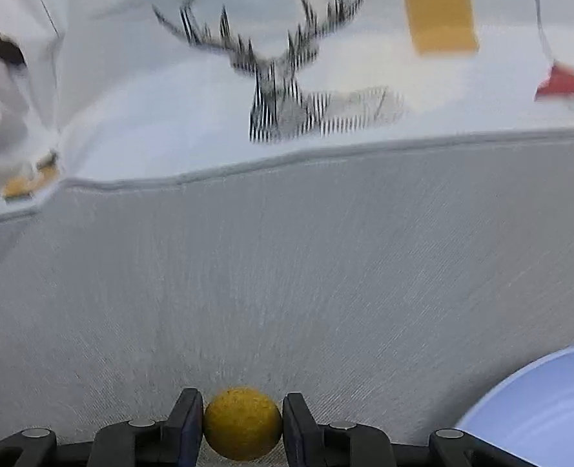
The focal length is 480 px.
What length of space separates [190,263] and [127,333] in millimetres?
56

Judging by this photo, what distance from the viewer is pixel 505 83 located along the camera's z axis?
0.357 m

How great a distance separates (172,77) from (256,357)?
0.296 m

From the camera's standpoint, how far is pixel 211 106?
40.1 centimetres

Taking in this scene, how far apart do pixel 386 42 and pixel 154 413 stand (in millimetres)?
351

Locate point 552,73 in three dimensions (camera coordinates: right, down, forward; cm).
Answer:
(23.0, -14.3, 35.8)

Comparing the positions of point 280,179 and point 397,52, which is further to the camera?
point 397,52

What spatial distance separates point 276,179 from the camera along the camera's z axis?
1.056 ft

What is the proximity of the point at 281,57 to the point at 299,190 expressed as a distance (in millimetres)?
167

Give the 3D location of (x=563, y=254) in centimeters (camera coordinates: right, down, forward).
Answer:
(15.6, 0.8, 24.0)

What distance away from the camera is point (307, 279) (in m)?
0.260

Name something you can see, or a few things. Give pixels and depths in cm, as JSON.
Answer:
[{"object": "white printed cloth", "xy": [313, 70], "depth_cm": 40.1}, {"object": "small round yellow fruit", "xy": [242, 424], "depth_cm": 12.2}]

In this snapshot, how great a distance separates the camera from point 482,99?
0.347 metres

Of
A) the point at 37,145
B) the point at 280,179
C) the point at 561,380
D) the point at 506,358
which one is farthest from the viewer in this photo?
the point at 37,145

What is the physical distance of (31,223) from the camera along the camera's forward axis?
328mm

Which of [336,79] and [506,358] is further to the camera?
[336,79]

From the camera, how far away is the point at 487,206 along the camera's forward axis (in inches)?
10.76

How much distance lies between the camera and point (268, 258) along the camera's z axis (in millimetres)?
275
